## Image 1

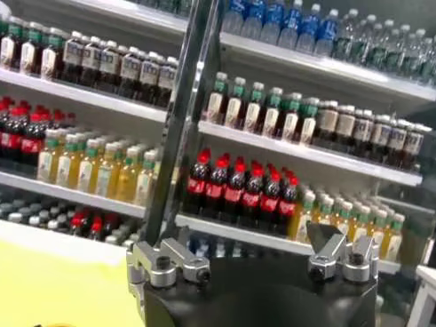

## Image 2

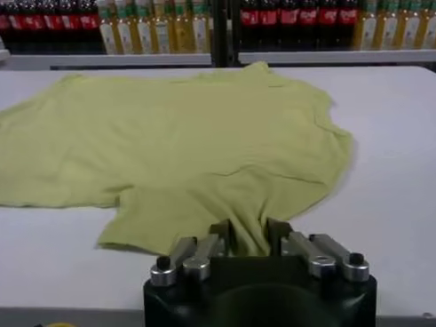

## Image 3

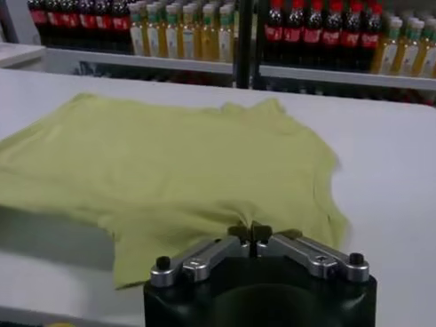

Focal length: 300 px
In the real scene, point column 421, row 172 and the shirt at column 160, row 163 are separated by thirty-eight centimetres, point to point.
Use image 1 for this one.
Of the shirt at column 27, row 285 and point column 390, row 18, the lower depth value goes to the shirt at column 27, row 285.
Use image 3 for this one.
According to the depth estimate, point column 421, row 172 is forty-one centimetres from the camera.
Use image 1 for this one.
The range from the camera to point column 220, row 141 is one hundred eleven centimetres.
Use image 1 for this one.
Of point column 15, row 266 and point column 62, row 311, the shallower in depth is point column 62, row 311.
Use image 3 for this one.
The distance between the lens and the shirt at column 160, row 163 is forty-three centimetres.
